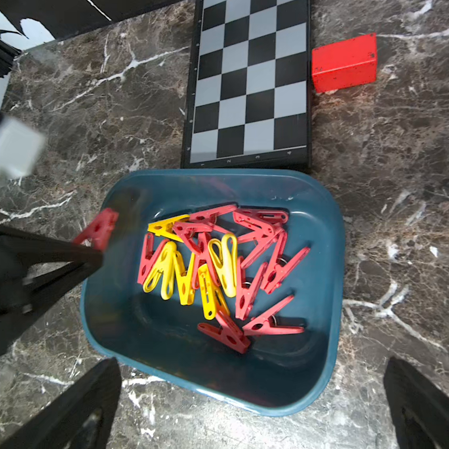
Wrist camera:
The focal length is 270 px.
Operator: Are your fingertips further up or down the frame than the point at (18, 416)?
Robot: Up.
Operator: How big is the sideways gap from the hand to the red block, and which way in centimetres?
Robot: 8.5 centimetres right.
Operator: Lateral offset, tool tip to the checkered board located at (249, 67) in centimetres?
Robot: 0.4 centimetres left.
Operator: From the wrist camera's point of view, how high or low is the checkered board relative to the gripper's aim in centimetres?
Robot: 9.4 centimetres up.
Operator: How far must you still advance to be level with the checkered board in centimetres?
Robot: 26.5 centimetres.
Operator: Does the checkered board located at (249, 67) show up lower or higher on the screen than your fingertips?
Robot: Higher.
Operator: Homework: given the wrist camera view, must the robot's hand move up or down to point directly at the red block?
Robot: Up.
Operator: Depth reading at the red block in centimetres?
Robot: 25.2 centimetres.
